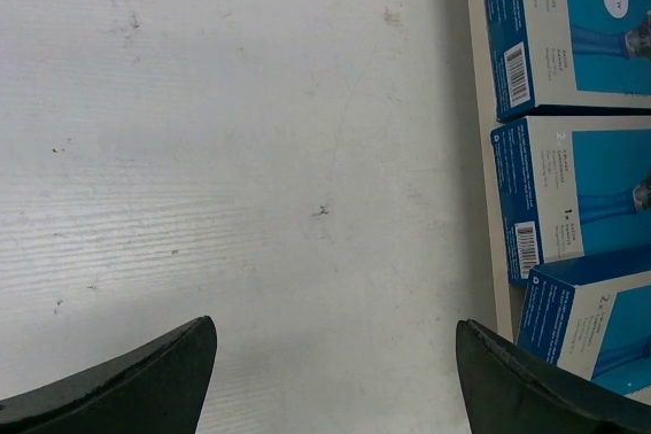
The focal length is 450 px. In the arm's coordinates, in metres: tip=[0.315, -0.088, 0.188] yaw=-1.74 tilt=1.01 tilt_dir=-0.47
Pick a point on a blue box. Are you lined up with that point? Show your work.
Blue box: at (628, 318)
Going straight down, the gripper lands at: (238, 313)
Gap right in the picture ≈ 0.222 m
Gap up in the picture ≈ -0.001 m
Picture right, in the arm's axes = (cos(yaw), sin(yaw)) = (cos(-1.74), sin(-1.74)) = (-0.168, -0.986)
Picture up, in the arm's axes = (-sin(yaw), cos(yaw)) = (0.986, -0.168)
Move = gap right × picture right + gap up × picture up = 0.222 × (-0.168, -0.986) + (-0.001) × (0.986, -0.168) = (-0.038, -0.219) m
Target = tip + move = (0.315, -0.088) + (-0.038, -0.219) = (0.277, -0.307) m
Length of the move = √((-0.038)² + (-0.219)²) = 0.222 m
Lined up (within 0.02 m)? 0.222 ≥ 0.02, so no
